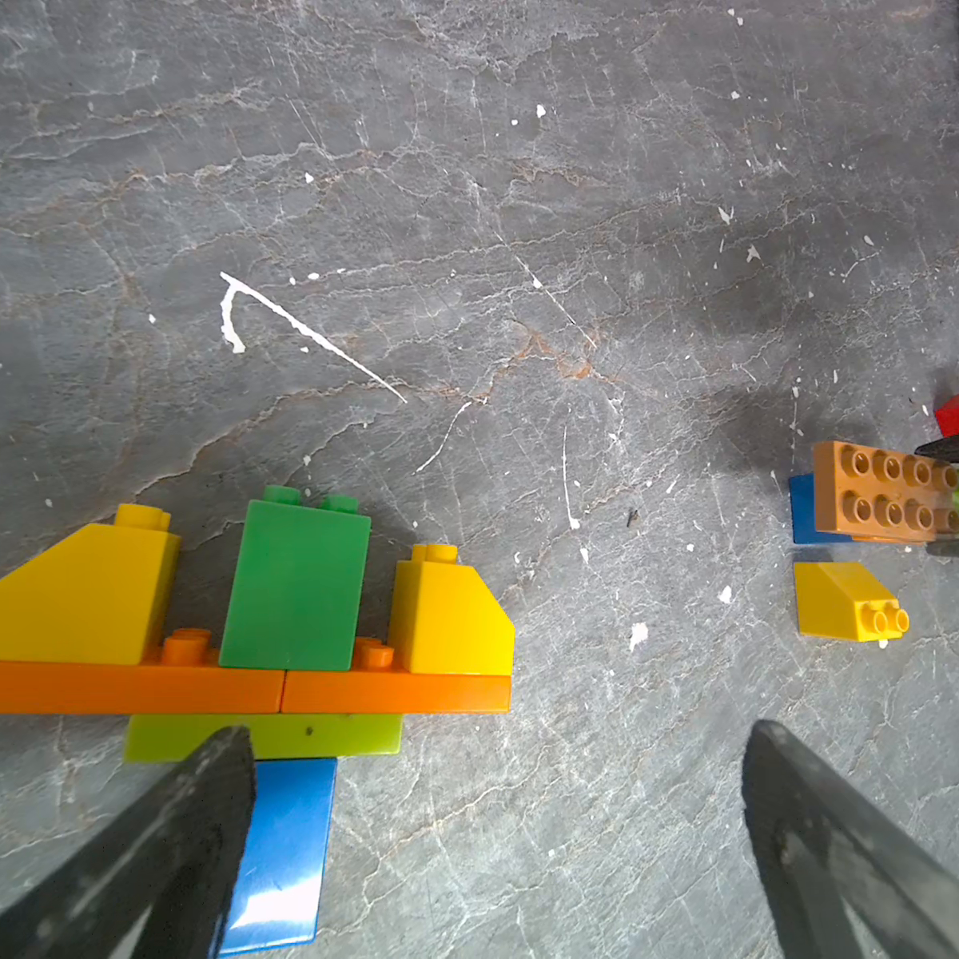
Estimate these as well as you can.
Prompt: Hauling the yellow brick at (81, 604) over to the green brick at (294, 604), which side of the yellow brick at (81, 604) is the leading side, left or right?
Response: right

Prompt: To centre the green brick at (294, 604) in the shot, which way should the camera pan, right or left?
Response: left

